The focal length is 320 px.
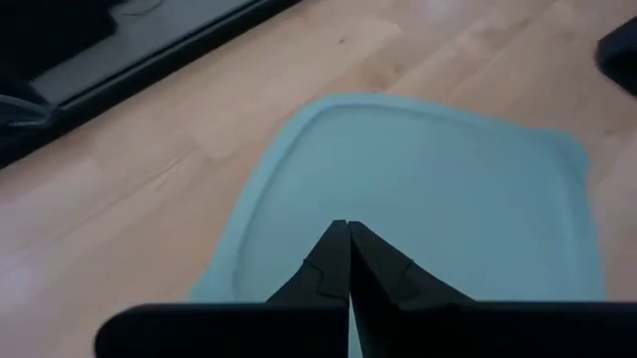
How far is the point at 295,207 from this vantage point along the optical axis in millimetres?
241

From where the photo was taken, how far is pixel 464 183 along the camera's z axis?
0.787ft

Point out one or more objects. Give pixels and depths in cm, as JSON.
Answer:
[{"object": "light-blue lid", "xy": [428, 189], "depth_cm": 24.0}]

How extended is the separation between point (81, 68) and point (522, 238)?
42.9 centimetres

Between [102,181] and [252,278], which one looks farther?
[102,181]

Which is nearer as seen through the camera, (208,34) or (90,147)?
(90,147)

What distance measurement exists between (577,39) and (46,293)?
0.510m

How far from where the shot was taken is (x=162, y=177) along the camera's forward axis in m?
0.264

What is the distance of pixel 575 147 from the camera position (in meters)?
0.253

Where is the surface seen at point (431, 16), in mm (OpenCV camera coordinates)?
(124, -186, 359)

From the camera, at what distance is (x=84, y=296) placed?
21.5 centimetres

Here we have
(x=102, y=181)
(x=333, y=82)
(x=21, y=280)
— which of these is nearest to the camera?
(x=21, y=280)

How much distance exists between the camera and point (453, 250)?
0.699ft

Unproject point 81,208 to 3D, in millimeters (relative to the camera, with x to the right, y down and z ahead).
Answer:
(-190, 21, 253)

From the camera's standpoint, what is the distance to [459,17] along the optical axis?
354mm

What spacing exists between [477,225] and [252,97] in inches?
8.75

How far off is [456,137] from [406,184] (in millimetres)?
64

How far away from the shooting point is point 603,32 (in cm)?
32.4
